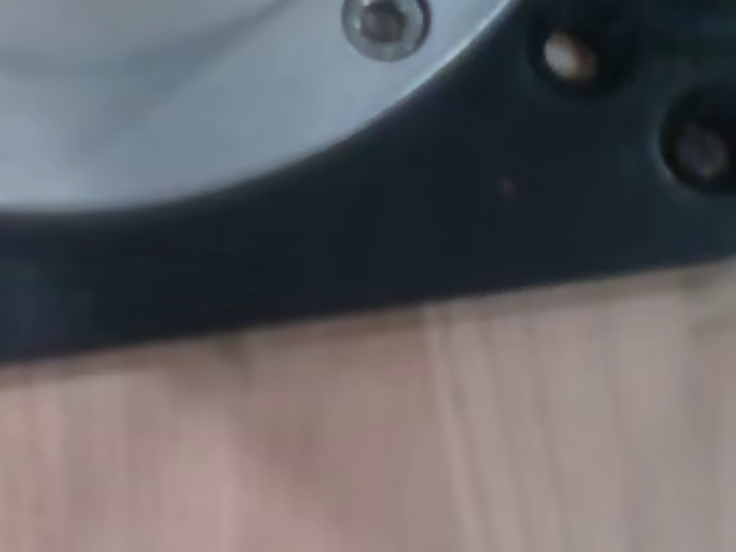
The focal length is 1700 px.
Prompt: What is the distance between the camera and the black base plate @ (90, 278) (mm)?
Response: 161 mm

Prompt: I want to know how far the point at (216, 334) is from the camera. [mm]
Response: 172 mm

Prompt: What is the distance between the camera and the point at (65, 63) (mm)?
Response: 134 mm

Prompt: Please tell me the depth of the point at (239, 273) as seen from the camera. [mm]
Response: 164 mm

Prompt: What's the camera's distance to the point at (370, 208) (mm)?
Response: 164 mm

